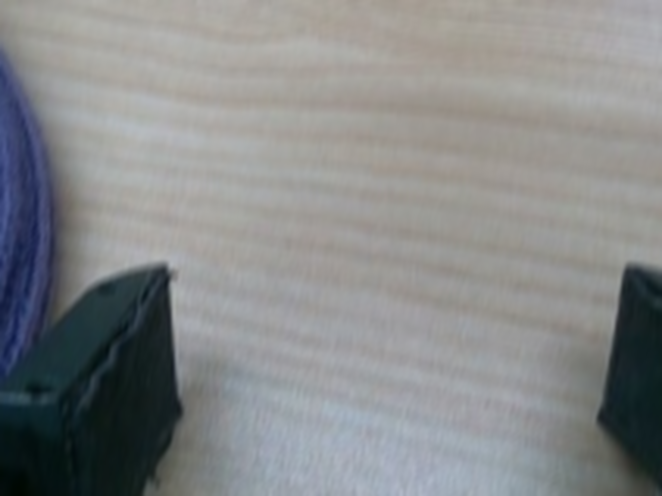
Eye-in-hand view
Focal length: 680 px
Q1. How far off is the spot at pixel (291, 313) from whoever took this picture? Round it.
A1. Around 11 centimetres.

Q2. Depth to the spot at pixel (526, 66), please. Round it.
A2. Approximately 14 centimetres.

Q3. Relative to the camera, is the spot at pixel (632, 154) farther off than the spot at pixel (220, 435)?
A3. yes

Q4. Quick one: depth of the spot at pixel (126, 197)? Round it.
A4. Approximately 13 centimetres.

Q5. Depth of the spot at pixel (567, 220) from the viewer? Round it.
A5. Estimated at 12 centimetres.

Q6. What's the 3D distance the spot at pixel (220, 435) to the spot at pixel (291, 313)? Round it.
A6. Estimated: 2 centimetres.

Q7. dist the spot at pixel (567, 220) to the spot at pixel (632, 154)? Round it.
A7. Straight line: 2 centimetres.

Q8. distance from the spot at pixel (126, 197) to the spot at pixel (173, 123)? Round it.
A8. It's about 2 centimetres.

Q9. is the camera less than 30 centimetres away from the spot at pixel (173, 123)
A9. yes

